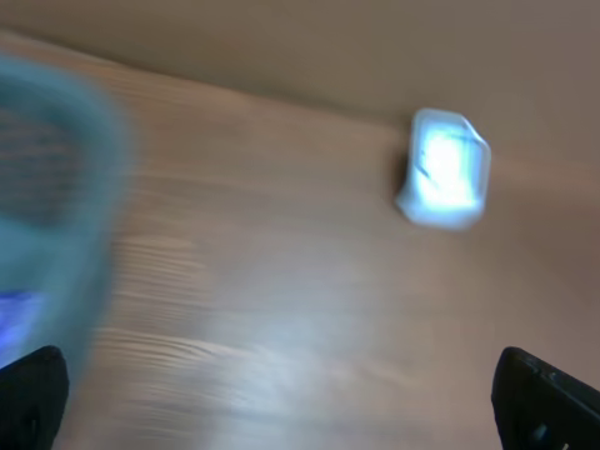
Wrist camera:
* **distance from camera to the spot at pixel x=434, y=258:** 59.5 centimetres.
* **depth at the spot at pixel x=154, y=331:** 46.5 centimetres.
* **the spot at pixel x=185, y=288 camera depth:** 49.3 centimetres.
